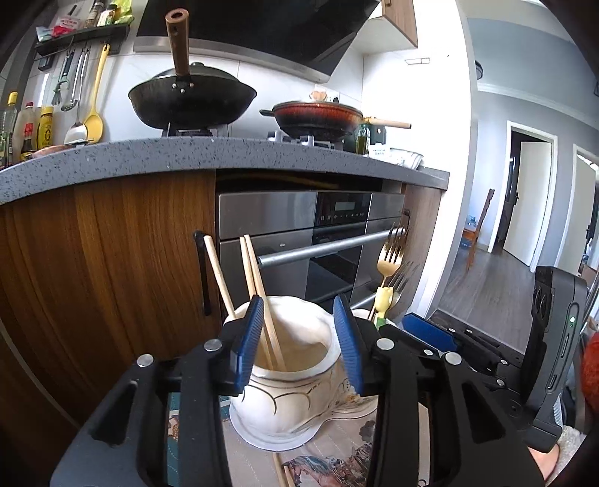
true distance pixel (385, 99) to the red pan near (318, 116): 74.1 cm
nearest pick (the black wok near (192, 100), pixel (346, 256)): The black wok near (192, 100)
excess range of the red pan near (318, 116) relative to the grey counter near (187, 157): 37.9 cm
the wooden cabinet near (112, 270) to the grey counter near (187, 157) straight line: 19.6 cm
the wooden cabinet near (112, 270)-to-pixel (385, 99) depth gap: 79.3 cm
